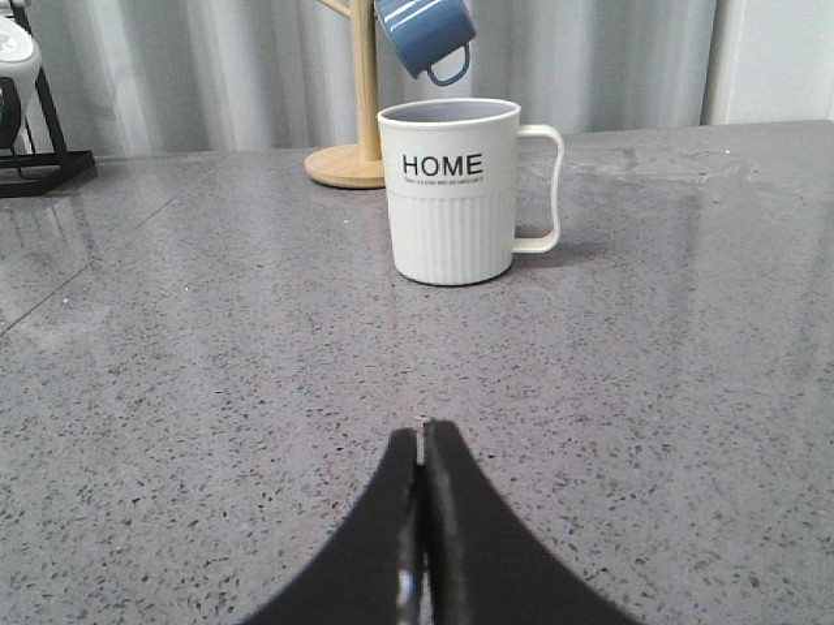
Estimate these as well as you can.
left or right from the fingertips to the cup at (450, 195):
right
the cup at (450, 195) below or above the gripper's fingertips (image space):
above
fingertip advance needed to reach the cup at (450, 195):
26.0 cm
